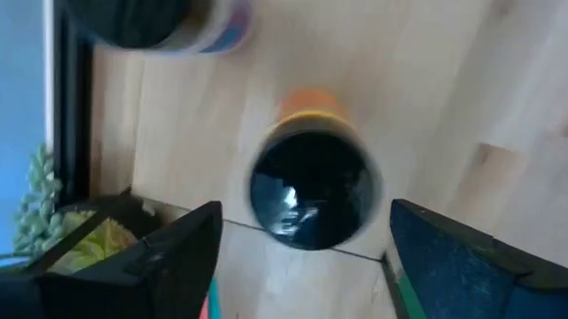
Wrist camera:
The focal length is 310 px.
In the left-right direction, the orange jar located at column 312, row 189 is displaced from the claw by 0.3cm to the right.
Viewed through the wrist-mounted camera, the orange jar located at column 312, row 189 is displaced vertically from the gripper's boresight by 0.7cm up.
